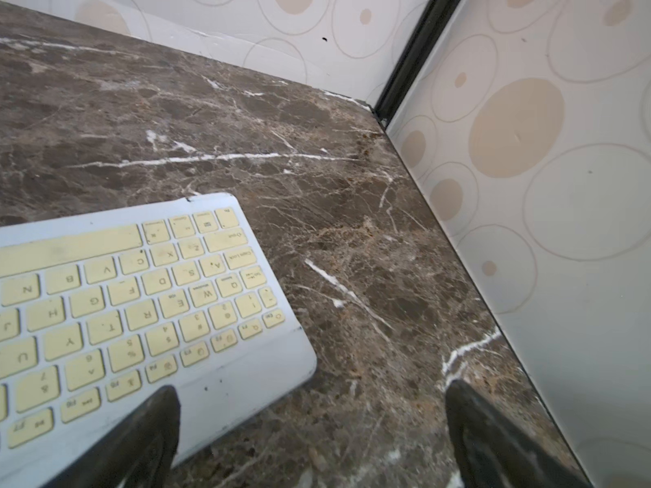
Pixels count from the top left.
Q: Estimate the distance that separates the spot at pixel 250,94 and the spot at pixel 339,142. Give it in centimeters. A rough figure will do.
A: 13 cm.
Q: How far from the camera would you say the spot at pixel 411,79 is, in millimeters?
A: 467 mm.
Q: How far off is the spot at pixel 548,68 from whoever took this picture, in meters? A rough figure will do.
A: 0.30 m.
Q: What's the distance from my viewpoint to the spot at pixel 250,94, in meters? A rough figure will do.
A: 0.34 m.
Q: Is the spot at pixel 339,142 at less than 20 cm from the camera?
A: No.
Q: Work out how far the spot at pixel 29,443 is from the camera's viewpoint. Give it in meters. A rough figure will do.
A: 0.11 m.
